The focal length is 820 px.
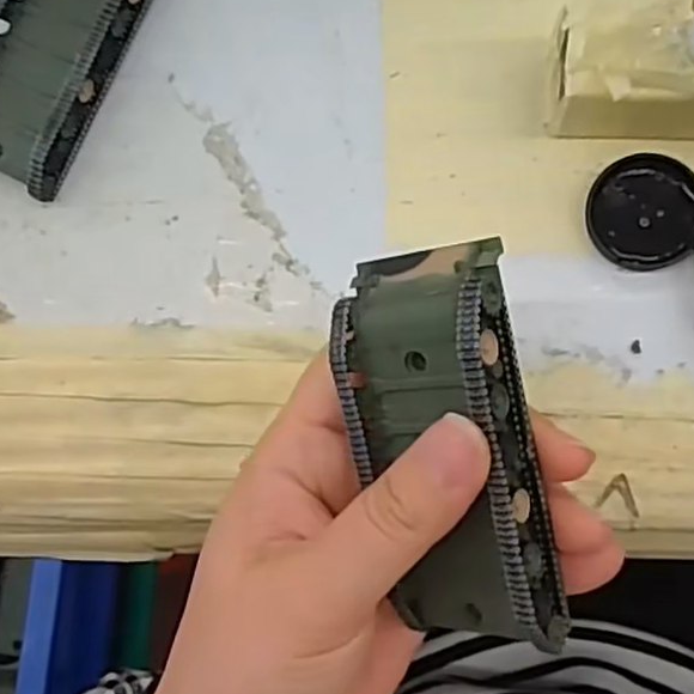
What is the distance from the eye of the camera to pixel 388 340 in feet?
0.660

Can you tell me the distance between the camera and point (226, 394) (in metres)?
0.271

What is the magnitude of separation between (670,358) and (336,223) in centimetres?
11.5

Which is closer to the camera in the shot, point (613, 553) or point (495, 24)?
point (613, 553)

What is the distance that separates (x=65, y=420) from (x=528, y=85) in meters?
0.189

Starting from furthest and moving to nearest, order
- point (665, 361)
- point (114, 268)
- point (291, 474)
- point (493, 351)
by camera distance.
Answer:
point (114, 268) → point (665, 361) → point (291, 474) → point (493, 351)

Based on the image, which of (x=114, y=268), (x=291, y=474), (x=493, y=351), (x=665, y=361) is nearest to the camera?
(x=493, y=351)

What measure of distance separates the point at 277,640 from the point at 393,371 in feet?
0.224

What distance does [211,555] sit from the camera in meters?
0.211

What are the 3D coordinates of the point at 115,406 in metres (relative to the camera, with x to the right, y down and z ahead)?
(-0.076, 0.019, 0.269)

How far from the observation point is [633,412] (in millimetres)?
256

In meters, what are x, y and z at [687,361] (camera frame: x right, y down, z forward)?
(0.106, 0.005, 0.256)

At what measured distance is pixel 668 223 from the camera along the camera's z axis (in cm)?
26.0

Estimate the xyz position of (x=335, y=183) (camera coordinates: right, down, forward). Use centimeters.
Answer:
(-0.4, -5.5, 27.7)

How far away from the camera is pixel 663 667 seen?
0.376 metres

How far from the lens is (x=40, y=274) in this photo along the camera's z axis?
28.7 cm

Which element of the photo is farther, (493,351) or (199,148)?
(199,148)

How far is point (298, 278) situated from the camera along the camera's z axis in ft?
0.903

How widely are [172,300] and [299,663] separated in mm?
136

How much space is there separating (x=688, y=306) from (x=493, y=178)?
74 mm

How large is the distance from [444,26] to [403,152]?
46 millimetres

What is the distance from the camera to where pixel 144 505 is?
0.270m
